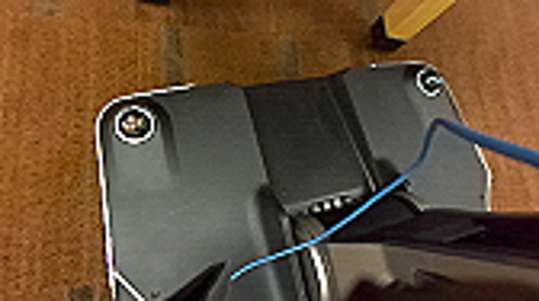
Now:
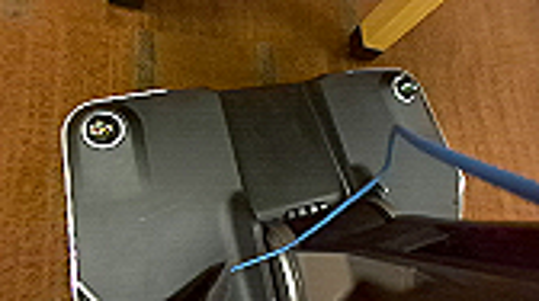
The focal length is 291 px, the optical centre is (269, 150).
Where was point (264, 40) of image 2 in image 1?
[287, 33]
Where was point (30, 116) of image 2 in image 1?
[66, 111]
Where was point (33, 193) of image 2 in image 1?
[72, 184]
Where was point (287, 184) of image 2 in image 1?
[310, 177]
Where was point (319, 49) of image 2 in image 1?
[340, 41]
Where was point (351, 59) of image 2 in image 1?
[373, 50]
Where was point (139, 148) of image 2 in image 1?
[168, 142]
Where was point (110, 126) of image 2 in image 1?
[141, 120]
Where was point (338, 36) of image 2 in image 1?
[360, 27]
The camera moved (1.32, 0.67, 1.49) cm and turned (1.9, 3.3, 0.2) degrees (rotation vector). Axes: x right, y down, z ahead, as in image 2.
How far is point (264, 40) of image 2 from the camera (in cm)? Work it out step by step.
Match in image 1: (287, 33)
Lens distortion: small
Corrected for the turn = (287, 33) rotated by (-1.9, -3.3, -0.2) degrees = (270, 44)
Parallax in x = 270 - 264 = 6 px, too small to triangulate
Depth by eye ≈ 85.1 cm
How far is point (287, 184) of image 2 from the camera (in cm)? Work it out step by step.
Match in image 1: (310, 177)
Lens distortion: small
Corrected for the turn = (310, 177) rotated by (-1.9, -3.3, -0.2) degrees = (293, 186)
Parallax in x = 293 - 287 = 6 px, too small to triangulate
Depth by eye ≈ 48.7 cm
